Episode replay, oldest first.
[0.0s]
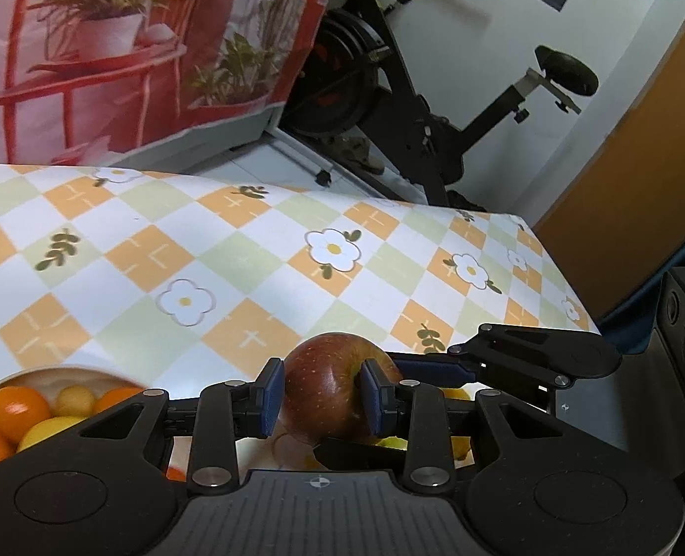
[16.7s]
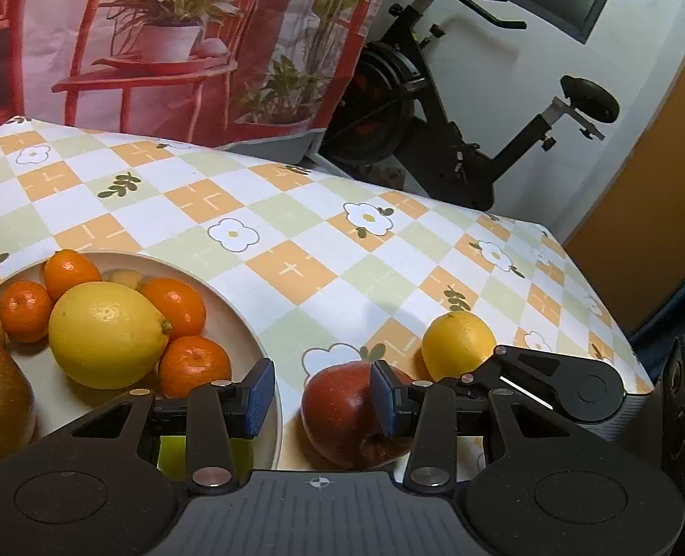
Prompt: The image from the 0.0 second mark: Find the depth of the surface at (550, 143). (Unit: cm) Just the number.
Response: 111.7

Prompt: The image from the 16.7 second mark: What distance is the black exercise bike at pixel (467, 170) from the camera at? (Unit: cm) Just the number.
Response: 111.4

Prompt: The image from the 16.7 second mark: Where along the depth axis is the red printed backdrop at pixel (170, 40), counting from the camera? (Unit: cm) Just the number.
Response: 53.5

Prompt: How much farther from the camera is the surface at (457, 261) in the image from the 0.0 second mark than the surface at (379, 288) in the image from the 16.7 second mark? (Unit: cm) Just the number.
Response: 10.7

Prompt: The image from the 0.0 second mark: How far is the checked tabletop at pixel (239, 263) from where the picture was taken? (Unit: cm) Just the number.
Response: 28.0

